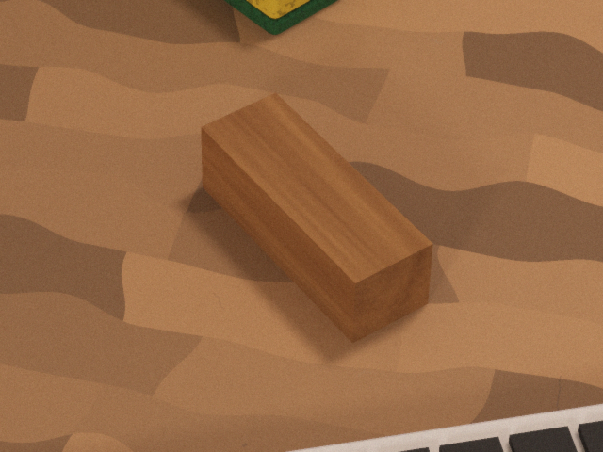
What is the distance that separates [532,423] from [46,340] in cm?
14.1

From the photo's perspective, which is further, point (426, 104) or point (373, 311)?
point (426, 104)

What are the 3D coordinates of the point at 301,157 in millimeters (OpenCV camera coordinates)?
(0, -20, 627)

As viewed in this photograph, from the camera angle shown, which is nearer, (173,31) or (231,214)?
(231,214)

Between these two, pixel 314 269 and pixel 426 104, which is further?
pixel 426 104

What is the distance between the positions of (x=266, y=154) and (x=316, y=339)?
0.06 meters

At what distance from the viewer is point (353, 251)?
1.971ft

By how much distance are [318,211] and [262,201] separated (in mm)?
19

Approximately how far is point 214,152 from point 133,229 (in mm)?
34

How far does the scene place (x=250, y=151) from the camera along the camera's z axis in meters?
0.63

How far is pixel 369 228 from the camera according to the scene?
1.993 ft

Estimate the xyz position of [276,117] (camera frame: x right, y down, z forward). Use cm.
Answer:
(-0.7, -3.2, 64.0)

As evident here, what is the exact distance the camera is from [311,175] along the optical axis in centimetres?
62.2

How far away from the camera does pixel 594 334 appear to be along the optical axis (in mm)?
614

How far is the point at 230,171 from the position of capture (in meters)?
0.63

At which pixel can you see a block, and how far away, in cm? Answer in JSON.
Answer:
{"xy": [316, 217], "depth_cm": 61.0}

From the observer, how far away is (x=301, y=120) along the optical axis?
63.9 centimetres

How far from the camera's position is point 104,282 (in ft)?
2.05
